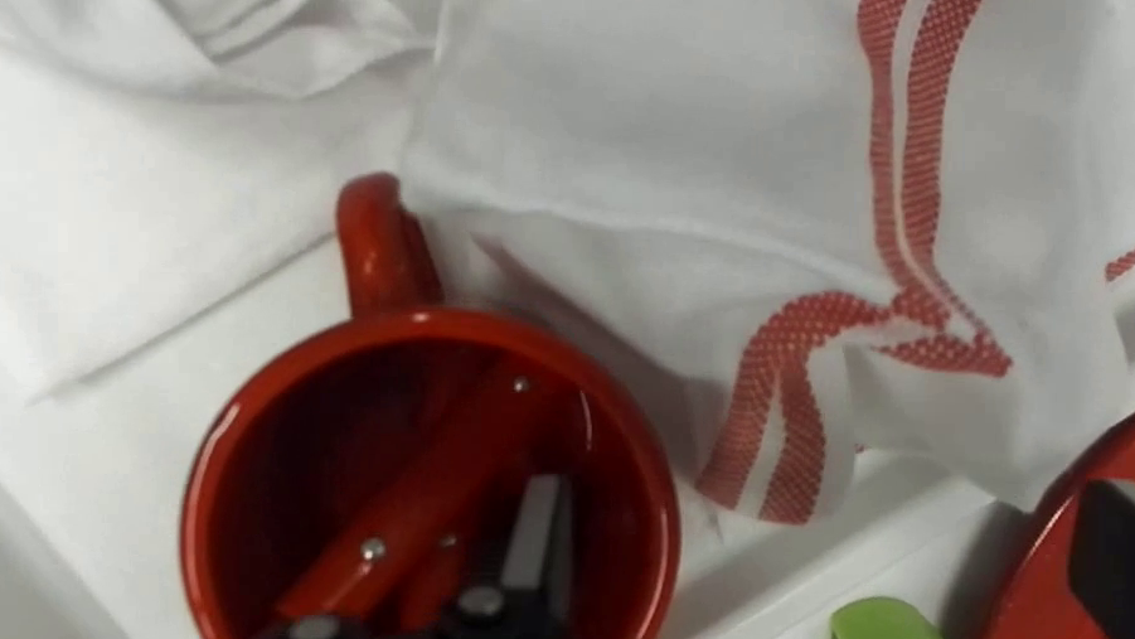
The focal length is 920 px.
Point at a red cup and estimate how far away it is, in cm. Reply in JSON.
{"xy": [376, 443], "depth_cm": 21.4}
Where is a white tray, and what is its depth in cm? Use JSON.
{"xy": [6, 502], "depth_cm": 24.2}
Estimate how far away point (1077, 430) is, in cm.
15.7
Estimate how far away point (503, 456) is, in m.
0.199
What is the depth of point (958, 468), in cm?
17.1
